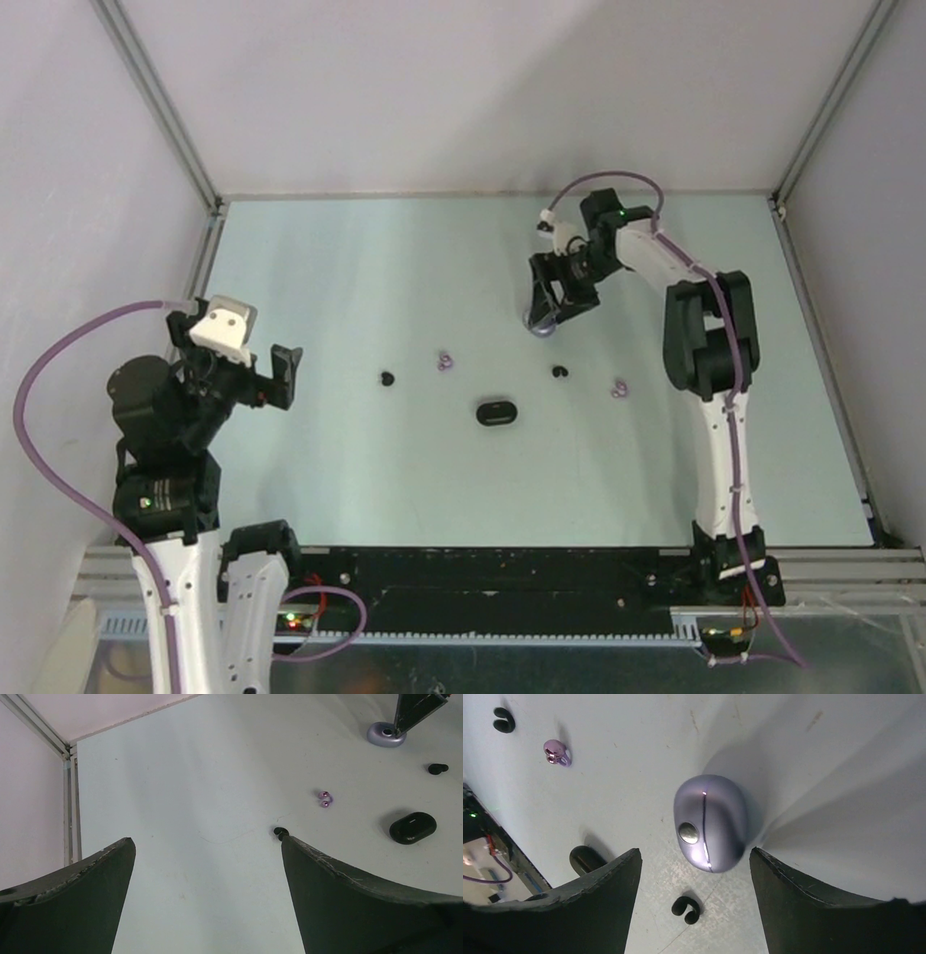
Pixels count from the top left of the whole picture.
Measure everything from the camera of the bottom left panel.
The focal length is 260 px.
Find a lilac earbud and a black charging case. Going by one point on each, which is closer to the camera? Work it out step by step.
Lilac earbud: at (325, 798), depth ≈ 45.6 cm
Black charging case: at (413, 827), depth ≈ 38.6 cm
Compare the depths: 38.6 < 45.6
Closer: black charging case
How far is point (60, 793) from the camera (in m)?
0.62
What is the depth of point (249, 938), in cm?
37.6
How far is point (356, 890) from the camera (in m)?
0.07
